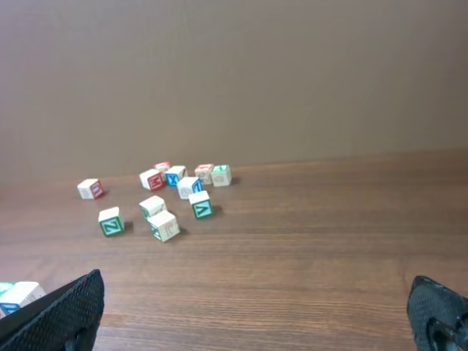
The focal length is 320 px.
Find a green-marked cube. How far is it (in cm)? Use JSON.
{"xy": [110, 220], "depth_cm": 48.9}
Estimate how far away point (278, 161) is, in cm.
65.8
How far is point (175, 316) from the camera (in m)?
0.334
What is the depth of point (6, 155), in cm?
76.6
